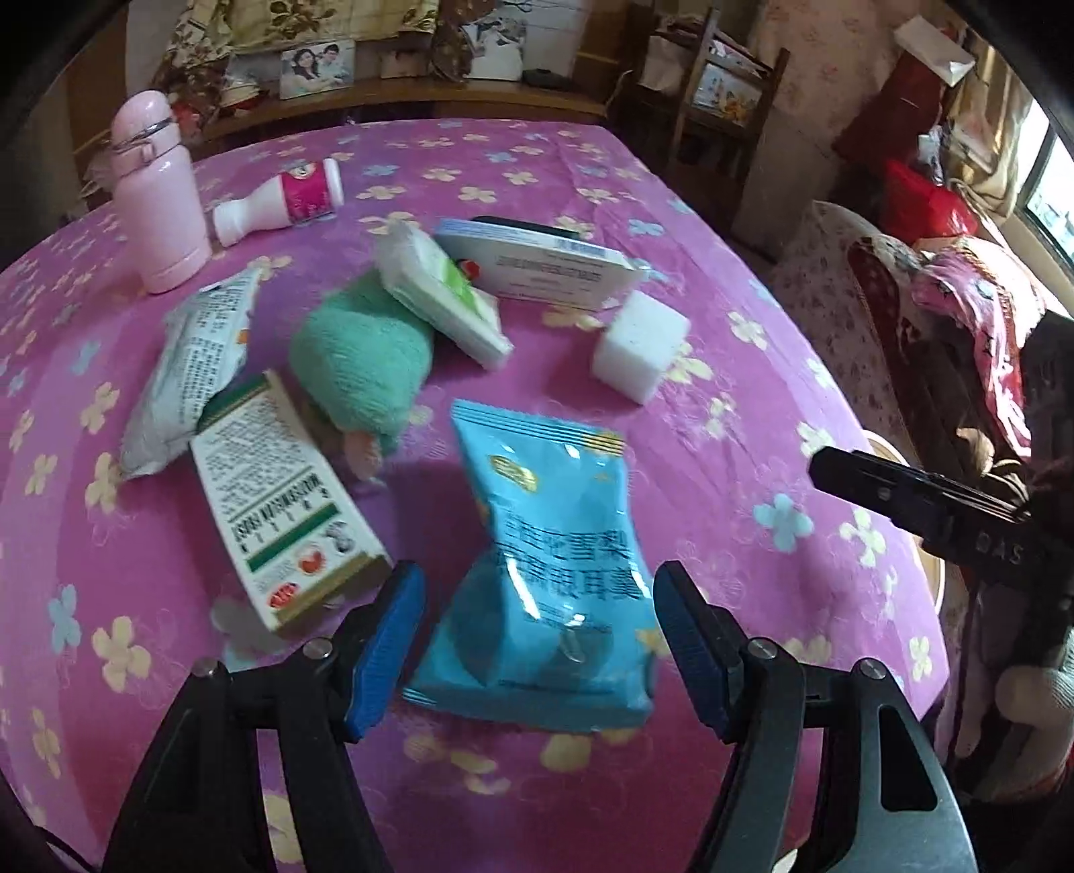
Width across the white sponge, please. (Unit: m) Leave out the unit. 0.038
Estimate depth: the silver wrapper. (Unit: m) Leave out the unit. 0.132
